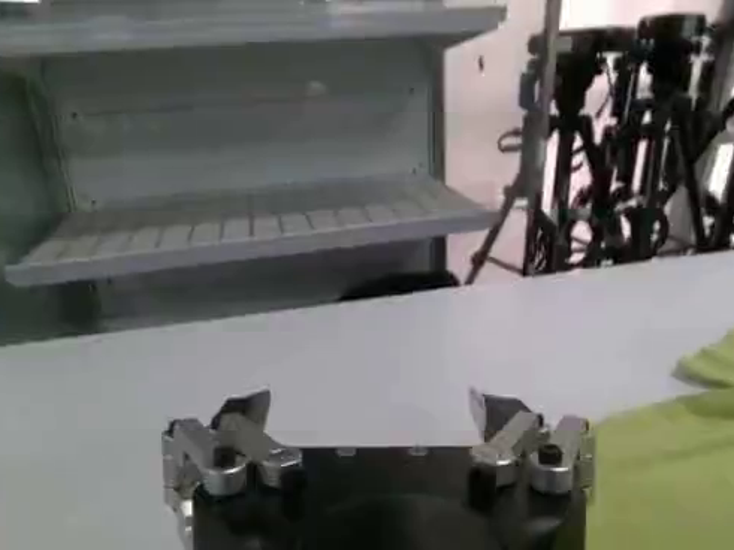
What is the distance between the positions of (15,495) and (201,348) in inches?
6.80

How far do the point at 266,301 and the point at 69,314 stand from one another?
1.506 feet

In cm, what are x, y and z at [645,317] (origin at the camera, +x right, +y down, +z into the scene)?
(24.8, 3.8, 45.1)

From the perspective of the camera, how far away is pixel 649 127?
1142 millimetres

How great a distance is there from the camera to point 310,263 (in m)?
1.289

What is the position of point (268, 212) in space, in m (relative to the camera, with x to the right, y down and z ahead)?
(-0.211, -0.131, 1.041)

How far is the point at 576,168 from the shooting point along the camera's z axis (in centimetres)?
113.7

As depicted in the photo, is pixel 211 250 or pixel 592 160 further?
pixel 592 160

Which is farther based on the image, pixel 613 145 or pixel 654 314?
pixel 613 145

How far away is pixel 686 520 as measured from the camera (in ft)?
0.831

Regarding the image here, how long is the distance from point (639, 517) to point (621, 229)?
114.7 cm

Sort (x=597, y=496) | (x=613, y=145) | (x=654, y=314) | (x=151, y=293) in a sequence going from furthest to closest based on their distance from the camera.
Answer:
(x=151, y=293) > (x=613, y=145) > (x=654, y=314) > (x=597, y=496)

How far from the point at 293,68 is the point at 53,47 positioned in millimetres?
536

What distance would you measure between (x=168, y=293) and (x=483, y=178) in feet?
2.880

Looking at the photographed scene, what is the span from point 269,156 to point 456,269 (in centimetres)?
62.5

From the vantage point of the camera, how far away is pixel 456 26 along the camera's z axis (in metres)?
0.857

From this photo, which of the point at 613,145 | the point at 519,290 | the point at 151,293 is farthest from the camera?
the point at 151,293

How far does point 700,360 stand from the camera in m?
0.386

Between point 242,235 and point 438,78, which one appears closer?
point 242,235

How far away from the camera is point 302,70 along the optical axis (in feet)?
3.761

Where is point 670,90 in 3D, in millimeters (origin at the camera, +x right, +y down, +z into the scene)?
(710, -433, 1192)

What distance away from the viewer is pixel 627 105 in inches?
38.49

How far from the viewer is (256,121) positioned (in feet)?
3.803
